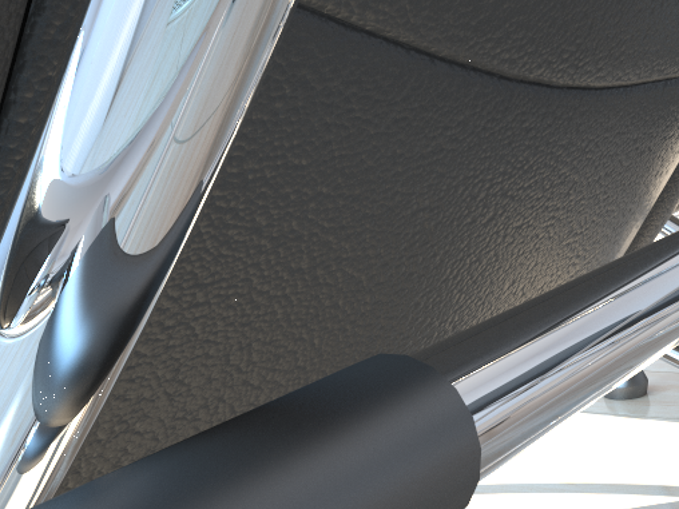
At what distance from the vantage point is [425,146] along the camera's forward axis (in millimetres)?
347

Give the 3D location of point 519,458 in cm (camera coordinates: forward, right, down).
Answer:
(171, 26, 30)

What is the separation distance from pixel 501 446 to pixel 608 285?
7 centimetres

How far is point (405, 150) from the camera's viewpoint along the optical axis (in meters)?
0.34

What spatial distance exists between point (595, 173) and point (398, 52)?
15 centimetres

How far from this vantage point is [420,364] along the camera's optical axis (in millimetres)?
200

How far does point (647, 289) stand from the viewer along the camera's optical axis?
269mm

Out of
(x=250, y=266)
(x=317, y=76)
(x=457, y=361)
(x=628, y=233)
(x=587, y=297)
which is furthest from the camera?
(x=628, y=233)

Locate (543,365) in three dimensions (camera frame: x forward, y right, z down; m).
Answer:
(0.22, 0.04, 0.02)

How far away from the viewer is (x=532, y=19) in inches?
13.4

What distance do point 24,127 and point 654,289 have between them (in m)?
0.15

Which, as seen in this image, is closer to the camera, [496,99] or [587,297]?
[587,297]

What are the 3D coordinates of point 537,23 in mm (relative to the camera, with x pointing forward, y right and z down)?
(343, 58, -68)

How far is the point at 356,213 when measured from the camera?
35 centimetres

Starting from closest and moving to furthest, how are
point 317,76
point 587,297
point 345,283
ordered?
point 587,297 < point 317,76 < point 345,283

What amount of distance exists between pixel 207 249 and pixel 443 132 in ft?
0.26

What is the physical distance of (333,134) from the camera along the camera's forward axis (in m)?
0.32

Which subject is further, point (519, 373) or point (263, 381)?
point (263, 381)

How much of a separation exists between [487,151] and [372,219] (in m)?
0.05

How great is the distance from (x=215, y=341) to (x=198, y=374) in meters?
0.01

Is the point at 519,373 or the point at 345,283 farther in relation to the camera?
the point at 345,283

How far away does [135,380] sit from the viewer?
0.34 metres

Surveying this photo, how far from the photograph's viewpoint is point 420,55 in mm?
324
